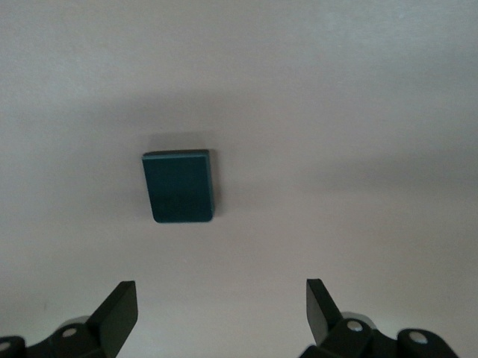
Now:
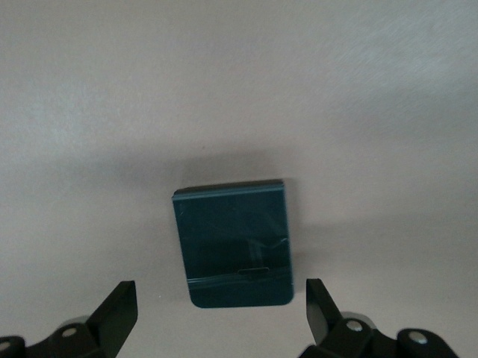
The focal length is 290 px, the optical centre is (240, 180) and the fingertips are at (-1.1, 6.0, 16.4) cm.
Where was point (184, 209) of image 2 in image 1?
[152, 167]
